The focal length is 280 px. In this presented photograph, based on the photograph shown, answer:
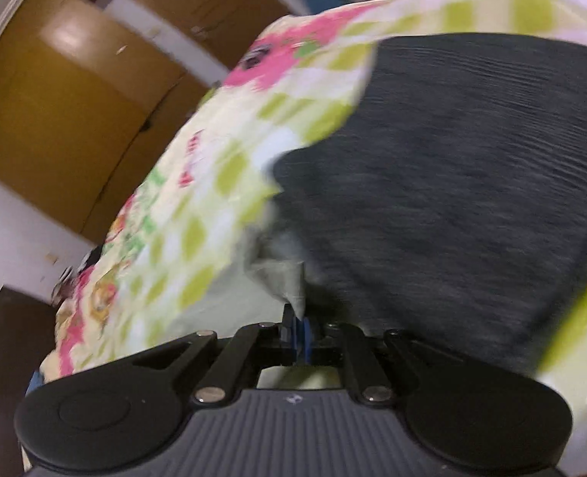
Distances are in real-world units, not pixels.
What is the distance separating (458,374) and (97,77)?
236.2cm

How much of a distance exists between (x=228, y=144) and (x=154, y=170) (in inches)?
24.02

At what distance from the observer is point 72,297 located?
115.8cm

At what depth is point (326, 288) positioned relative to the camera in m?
0.135

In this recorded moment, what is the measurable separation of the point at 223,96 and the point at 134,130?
4.898 feet

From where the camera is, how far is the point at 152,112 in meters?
1.781

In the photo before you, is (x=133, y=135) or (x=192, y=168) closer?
(x=192, y=168)

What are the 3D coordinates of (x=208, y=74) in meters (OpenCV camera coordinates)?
(-0.769, -1.483, 2.212)

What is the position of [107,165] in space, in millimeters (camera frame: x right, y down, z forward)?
(-1443, -574, 1832)

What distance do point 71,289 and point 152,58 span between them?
5.388ft

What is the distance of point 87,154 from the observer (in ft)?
5.655

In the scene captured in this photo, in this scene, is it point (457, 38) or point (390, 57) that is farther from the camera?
point (390, 57)

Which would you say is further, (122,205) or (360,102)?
(122,205)

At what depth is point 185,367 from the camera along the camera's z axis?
0.065 meters

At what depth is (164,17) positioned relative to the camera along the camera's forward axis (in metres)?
1.776

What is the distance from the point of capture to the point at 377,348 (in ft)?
0.266

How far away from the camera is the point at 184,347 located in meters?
0.077

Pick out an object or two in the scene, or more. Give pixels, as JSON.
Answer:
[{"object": "folded dark garment", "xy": [470, 170]}]
